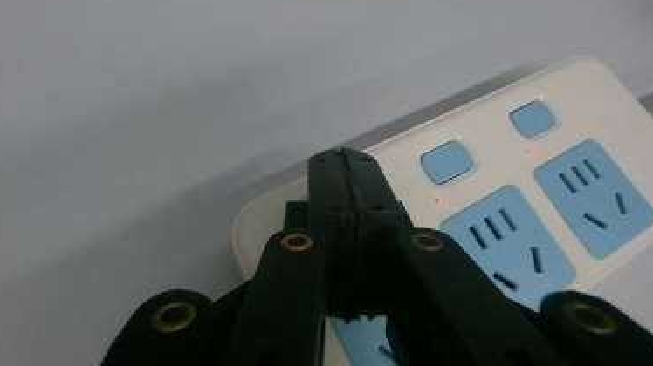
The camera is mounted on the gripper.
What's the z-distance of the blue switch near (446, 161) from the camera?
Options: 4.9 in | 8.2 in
4.9 in

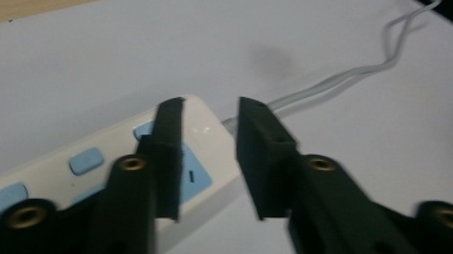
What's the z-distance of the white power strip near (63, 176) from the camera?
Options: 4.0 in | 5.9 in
5.9 in

